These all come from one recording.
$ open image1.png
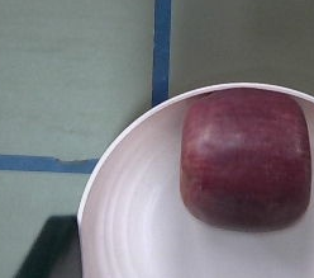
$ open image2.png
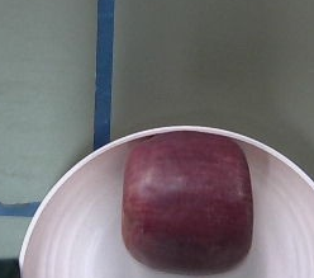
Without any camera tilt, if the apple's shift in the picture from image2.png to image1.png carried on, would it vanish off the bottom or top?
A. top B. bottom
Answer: A.
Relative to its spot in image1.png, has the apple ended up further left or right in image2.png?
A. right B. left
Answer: B.
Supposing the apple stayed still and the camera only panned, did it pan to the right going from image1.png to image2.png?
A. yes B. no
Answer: A.
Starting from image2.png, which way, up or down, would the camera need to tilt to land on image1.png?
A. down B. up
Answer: A.
